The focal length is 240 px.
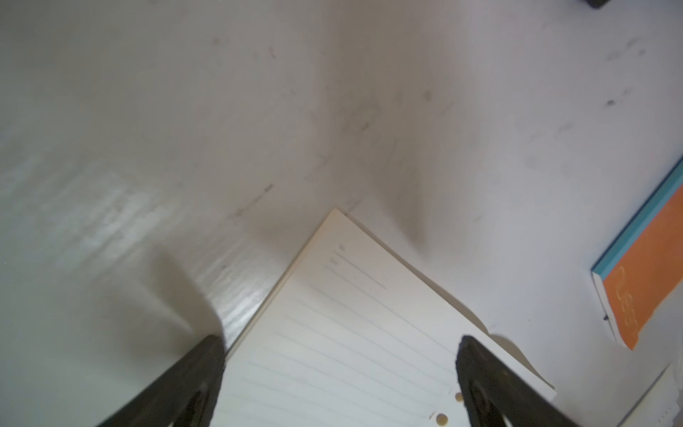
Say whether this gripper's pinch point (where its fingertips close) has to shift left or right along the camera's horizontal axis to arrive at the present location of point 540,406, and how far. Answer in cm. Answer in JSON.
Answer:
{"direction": "right", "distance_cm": 5.2}

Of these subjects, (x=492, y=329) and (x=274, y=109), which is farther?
(x=492, y=329)

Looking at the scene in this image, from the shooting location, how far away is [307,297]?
108mm

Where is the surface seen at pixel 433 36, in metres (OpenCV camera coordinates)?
(0.036, -0.064, 0.091)

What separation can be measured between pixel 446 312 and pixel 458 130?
96mm

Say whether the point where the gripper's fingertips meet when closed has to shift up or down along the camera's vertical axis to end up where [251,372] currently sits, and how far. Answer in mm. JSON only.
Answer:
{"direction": "down", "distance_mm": 18}

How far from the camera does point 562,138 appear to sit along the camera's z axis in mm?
132

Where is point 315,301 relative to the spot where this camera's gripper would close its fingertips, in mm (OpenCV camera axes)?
(-12, -12, 14)

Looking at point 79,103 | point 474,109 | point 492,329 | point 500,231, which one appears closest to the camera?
point 79,103

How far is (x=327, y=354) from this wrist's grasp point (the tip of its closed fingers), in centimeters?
3.1

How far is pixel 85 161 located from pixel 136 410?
0.065 m

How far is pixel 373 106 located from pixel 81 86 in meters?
0.086

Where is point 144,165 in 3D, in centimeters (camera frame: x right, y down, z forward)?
(-6.1, -1.4, 7.3)

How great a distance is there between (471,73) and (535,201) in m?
0.085

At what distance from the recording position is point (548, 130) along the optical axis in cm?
12.6

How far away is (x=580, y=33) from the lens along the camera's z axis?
0.116 m

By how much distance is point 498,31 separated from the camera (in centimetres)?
10.0

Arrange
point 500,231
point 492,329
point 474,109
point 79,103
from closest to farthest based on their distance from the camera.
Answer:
point 79,103 → point 474,109 → point 500,231 → point 492,329

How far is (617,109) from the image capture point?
0.142m

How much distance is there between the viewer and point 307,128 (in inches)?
3.36

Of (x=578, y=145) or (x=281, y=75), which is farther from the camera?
(x=578, y=145)

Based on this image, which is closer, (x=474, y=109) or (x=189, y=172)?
(x=189, y=172)

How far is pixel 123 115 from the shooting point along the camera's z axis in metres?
0.068

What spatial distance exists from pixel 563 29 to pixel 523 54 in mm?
26

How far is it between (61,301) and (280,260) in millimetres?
70

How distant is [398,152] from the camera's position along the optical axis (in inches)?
3.95

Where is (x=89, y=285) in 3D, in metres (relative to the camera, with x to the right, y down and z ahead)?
(-0.083, 0.022, 0.078)
